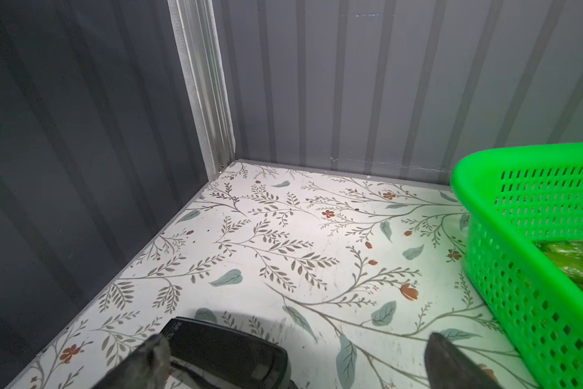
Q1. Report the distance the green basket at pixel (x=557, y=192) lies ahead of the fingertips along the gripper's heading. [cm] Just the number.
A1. 16

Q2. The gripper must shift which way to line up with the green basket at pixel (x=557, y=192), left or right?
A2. right

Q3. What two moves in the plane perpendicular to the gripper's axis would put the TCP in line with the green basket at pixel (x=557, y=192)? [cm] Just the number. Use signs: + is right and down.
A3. [25, 2]

